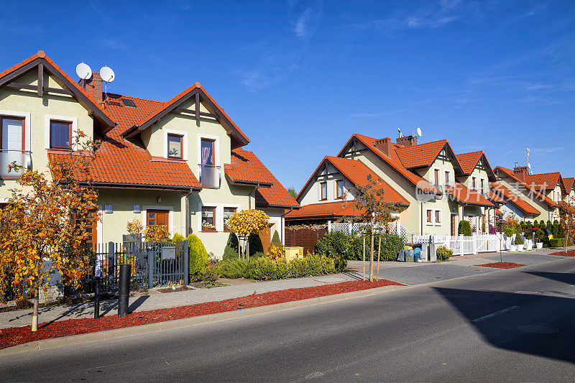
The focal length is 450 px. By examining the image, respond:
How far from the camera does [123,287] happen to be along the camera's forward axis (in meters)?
9.59

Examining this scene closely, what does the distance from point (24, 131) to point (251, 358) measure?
13426mm

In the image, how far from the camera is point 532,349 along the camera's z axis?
6.97 meters

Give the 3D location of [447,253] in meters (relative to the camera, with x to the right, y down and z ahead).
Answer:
(9.07, 3.51, 25.28)

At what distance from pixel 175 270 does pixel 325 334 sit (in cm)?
713

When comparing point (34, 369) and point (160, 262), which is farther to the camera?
point (160, 262)

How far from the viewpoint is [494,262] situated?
2438cm

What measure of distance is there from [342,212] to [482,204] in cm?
1530

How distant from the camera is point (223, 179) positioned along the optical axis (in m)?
20.2

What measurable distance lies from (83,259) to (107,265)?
13.7 feet

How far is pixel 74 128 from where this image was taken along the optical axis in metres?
16.3

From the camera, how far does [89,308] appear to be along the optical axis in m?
10.4

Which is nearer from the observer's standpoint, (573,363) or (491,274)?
(573,363)

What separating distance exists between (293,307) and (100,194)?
895 centimetres

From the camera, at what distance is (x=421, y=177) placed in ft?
113

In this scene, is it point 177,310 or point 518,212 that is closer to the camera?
point 177,310

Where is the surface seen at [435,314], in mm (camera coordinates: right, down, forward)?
(3288, 2736, 9922)

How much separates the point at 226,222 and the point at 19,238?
40.6 ft

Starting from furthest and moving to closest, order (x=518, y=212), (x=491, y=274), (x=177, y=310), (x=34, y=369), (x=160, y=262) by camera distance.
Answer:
(x=518, y=212) > (x=491, y=274) > (x=160, y=262) > (x=177, y=310) > (x=34, y=369)

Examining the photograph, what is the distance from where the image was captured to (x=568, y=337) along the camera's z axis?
306 inches

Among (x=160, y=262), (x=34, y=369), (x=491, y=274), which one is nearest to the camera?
(x=34, y=369)

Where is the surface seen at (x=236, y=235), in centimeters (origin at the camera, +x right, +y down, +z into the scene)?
(-226, 193, 1964)

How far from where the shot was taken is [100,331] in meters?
8.19
